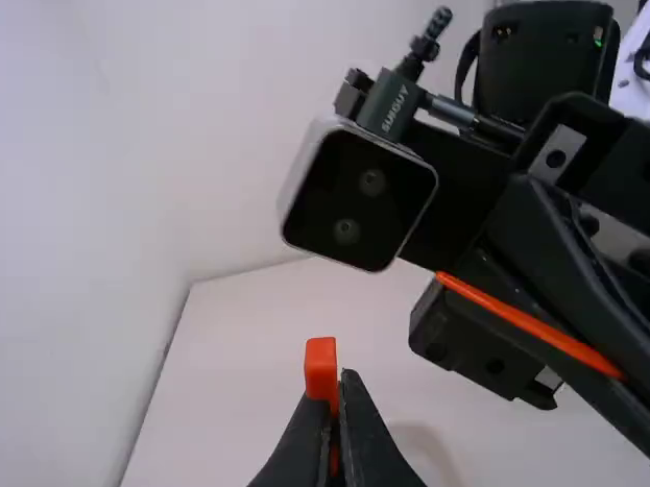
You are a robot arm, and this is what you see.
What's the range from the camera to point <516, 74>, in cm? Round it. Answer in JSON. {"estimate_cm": 19}
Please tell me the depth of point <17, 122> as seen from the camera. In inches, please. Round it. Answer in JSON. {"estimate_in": 21}
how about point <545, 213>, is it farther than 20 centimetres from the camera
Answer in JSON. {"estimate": false}
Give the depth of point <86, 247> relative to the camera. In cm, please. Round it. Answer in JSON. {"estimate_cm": 61}
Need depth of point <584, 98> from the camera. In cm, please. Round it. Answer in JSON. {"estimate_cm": 13}
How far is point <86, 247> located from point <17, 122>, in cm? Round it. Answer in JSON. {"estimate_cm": 18}
